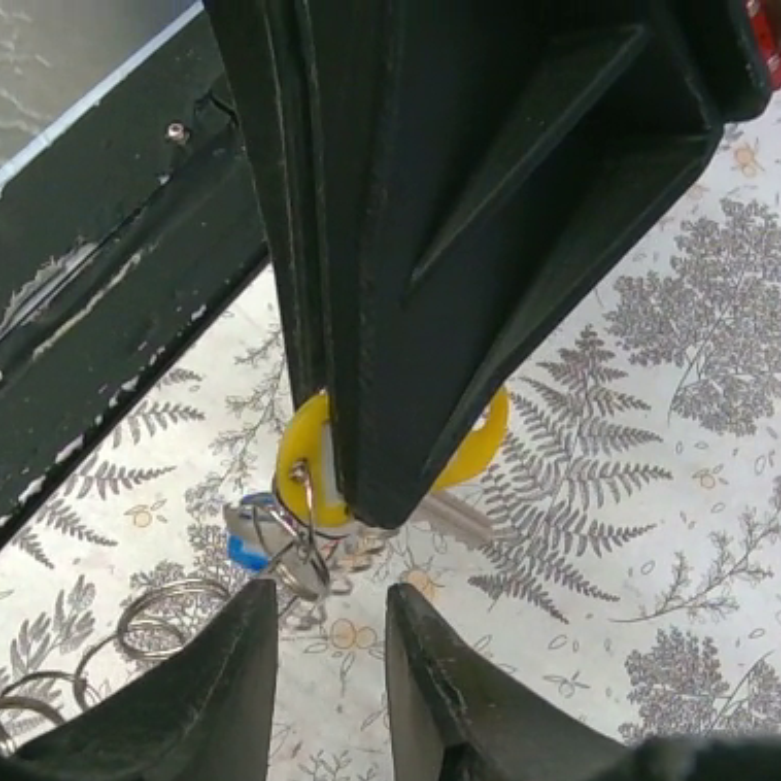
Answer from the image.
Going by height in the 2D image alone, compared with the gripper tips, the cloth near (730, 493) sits higher.
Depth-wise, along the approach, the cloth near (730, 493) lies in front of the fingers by 7.1 inches.
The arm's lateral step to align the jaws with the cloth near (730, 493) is 7.8 inches right.
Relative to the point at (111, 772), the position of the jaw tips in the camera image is higher.
